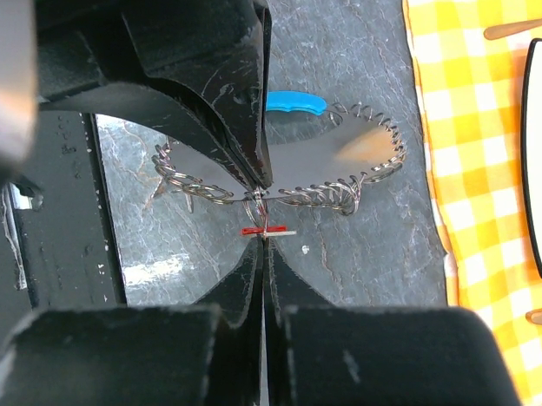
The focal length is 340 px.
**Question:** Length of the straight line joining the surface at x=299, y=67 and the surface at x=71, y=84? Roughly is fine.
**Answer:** 25 centimetres

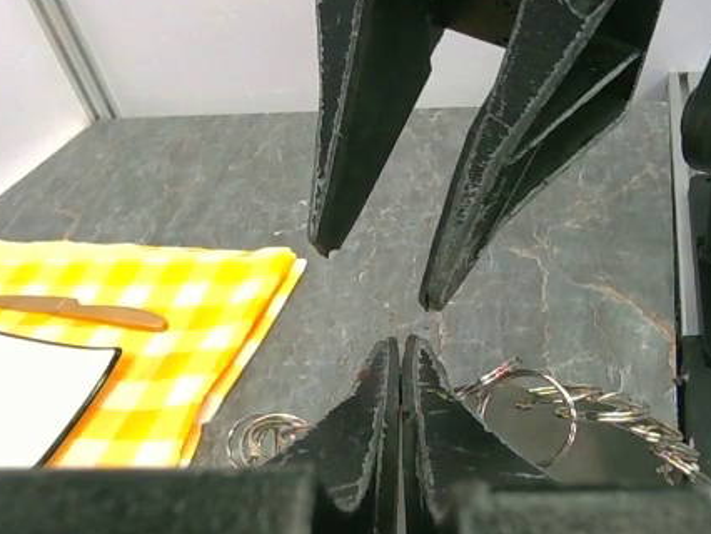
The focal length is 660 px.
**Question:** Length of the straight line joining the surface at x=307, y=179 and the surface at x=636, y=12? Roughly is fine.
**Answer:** 51 centimetres

